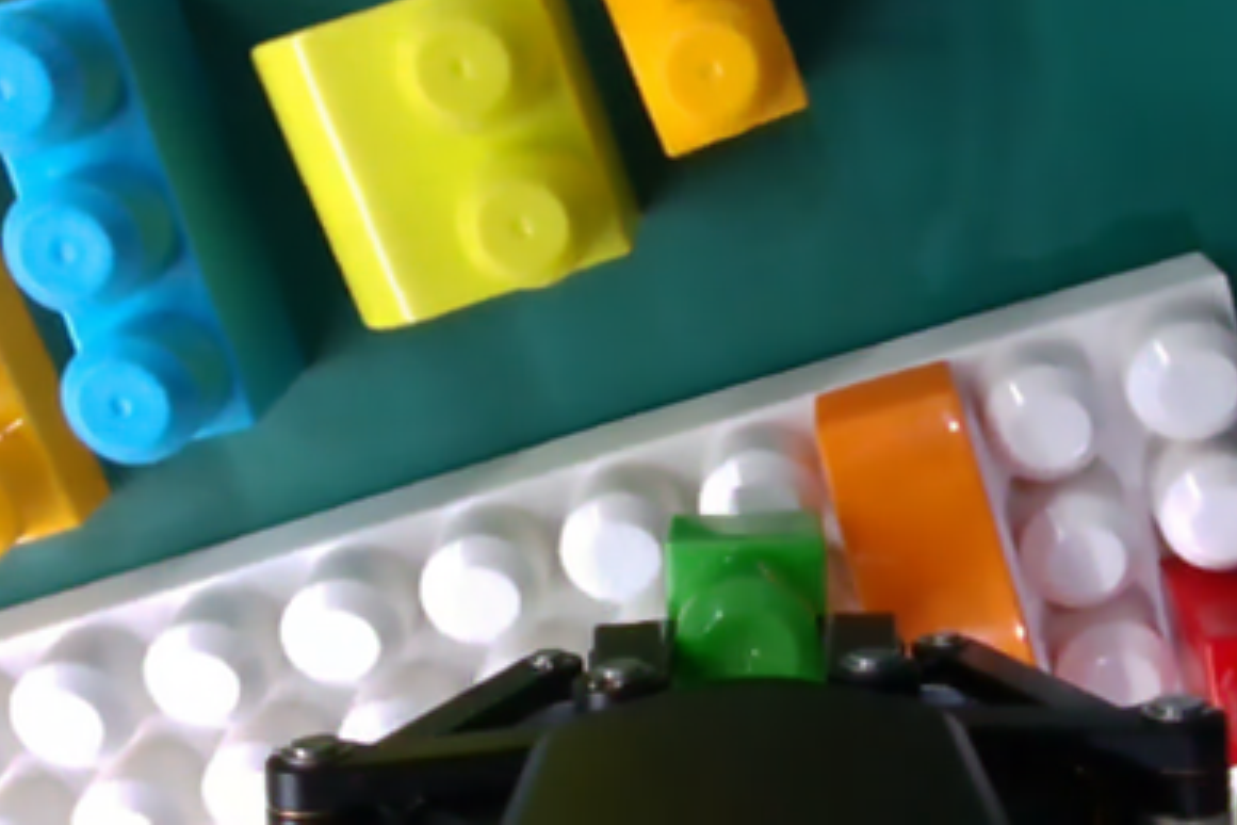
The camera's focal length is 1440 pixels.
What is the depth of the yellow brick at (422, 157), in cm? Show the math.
True size ≈ 6.1 cm
Edges: (315, 195), (593, 99)
Size in pixels = sqrt((593 - 315)^2 + (195 - 99)^2) = 294 px
Distance = focal length * true size / size in pixels = 1440 * 6.1 / 294 = 29.9 cm
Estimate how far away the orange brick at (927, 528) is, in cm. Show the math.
True size ≈ 3.1 cm
Edges: (849, 551), (991, 511)
Size in pixels = sqrt((991 - 849)^2 + (551 - 511)^2) = 148 px
Distance = focal length * true size / size in pixels = 1440 * 3.1 / 148 = 30.2 cm
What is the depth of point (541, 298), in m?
0.342
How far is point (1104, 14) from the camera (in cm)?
32.8
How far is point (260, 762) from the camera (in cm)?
33.0
